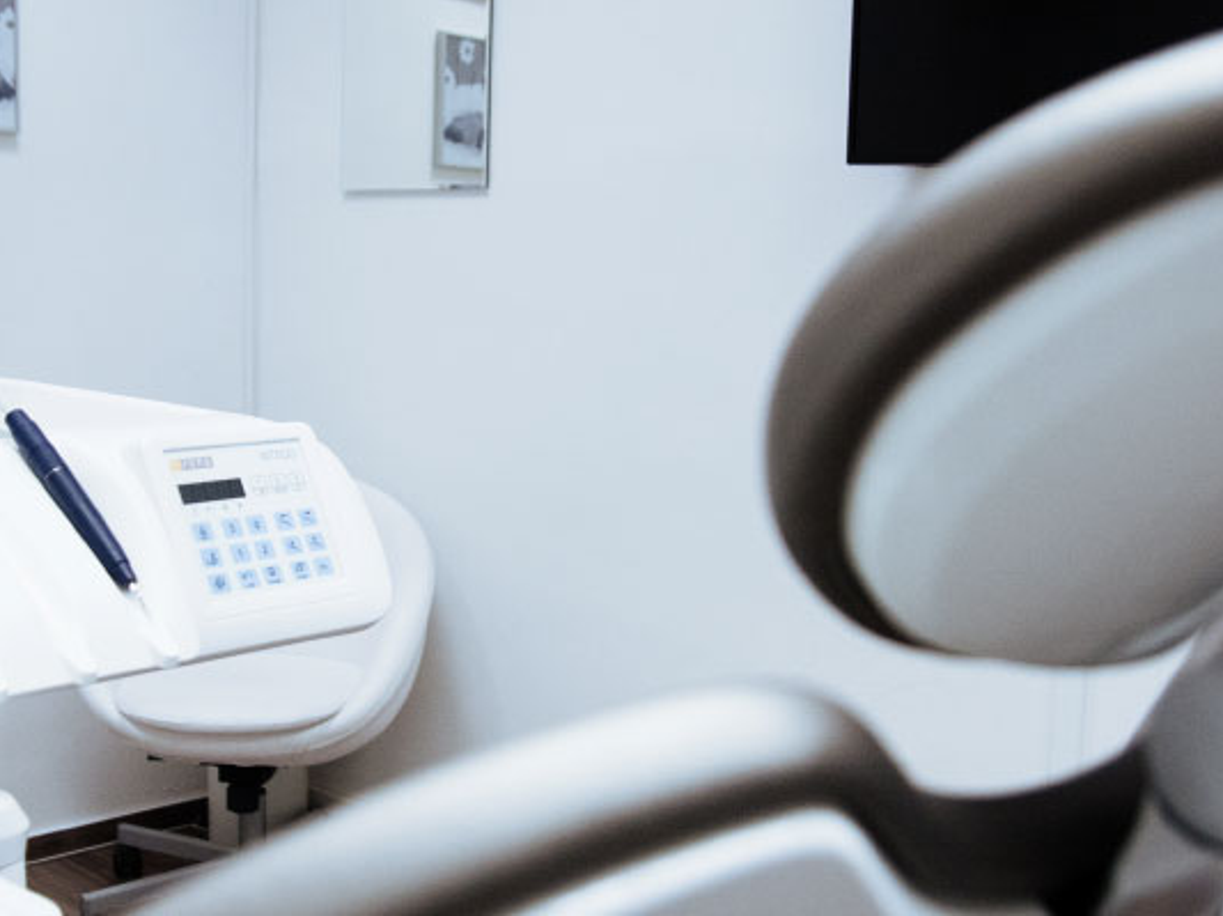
Which object, the control panel or the spot at (1093,565), has more distance to the camera? control panel
How far off is the keypad from whoever took this picture in cm? Just the number. 162.4
Not the pixel distance, the real one: how far is the keypad at pixel (262,549) from the spot at (1054,458) in cm? Just the number. 92.9
Is the spot at (1104,37) or the spot at (1054,458) the nearer one? spot at (1054,458)
